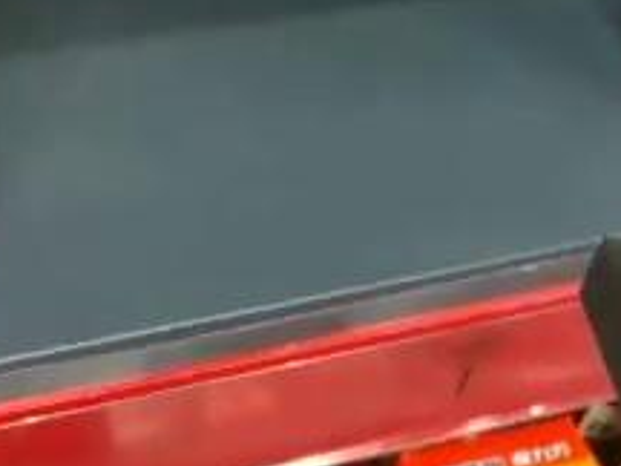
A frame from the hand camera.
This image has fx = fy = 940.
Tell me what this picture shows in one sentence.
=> A blurry close-up shows a plain grey surface with a clear and red strip along its front edge, part of an orange-red item with pale lettering below it, and a dark object at the right edge.
Estimate how far from the lens the point at (50, 415) is. Use m.
=> about 0.232 m
Please determine how far apart the point at (153, 415) and the shelf at (320, 99) are. Use m.
=> about 0.123 m
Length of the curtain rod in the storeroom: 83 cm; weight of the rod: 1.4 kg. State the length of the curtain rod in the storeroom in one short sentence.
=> The curtain rod is 83 cm long.
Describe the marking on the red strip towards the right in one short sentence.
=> There is a small, dark, slanted mark on it.
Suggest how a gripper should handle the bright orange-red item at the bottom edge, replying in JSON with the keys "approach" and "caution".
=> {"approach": "Move in slowly and grip it gently by its sides once more of it is in view.", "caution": "Avoid bumping the red strip just above it."}
Which of the two, the point at (67, 87) or the point at (153, 415), is further from the camera?
=> the point at (67, 87)
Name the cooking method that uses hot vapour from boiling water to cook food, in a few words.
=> Steaming.
how far behind the point at (76, 151), depth-wise, is the point at (498, 464)? Use m.
=> about 0.225 m
